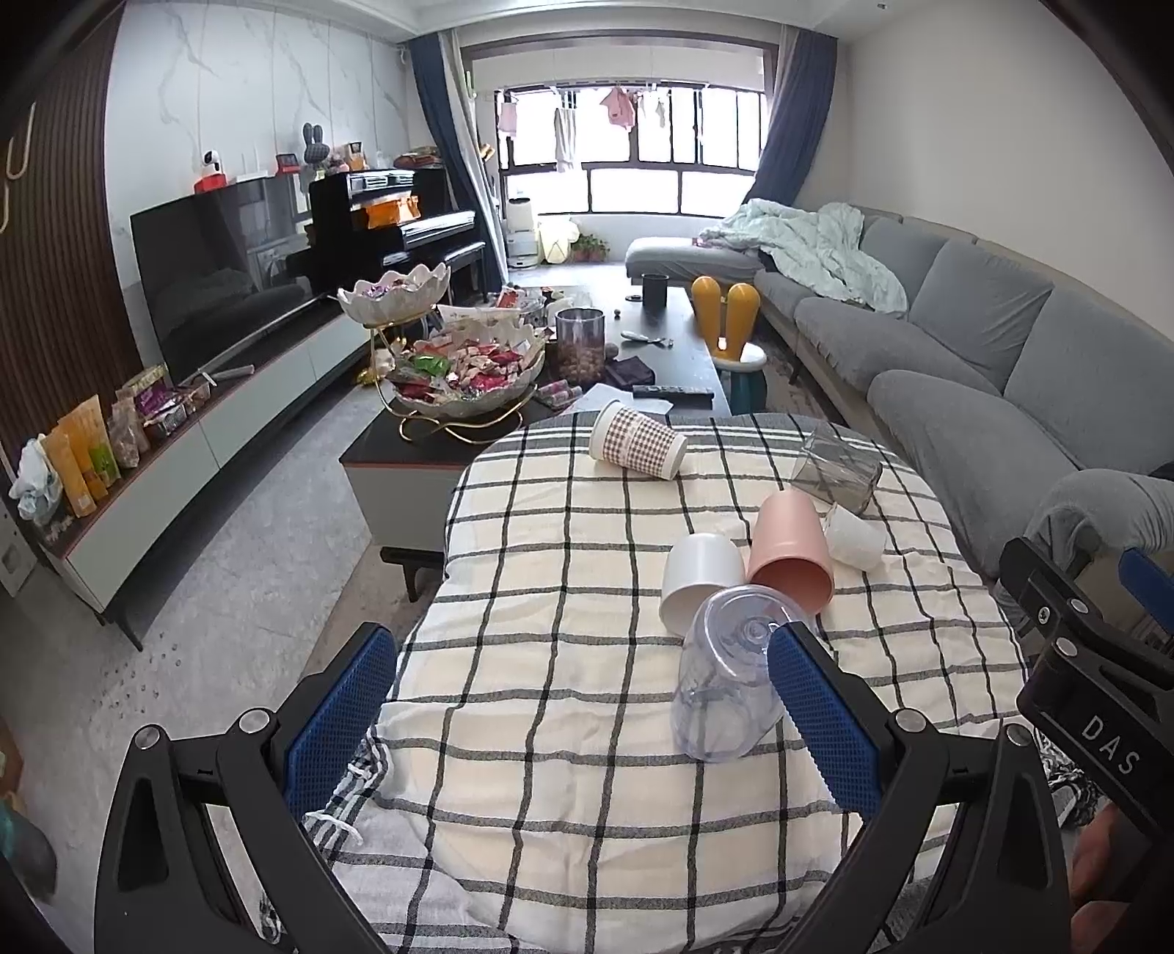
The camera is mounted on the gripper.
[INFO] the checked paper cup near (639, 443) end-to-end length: 4 in.
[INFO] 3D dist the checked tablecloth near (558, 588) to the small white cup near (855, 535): 11 in.
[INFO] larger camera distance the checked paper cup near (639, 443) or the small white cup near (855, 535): The checked paper cup.
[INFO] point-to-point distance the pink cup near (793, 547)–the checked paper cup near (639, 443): 8 in.
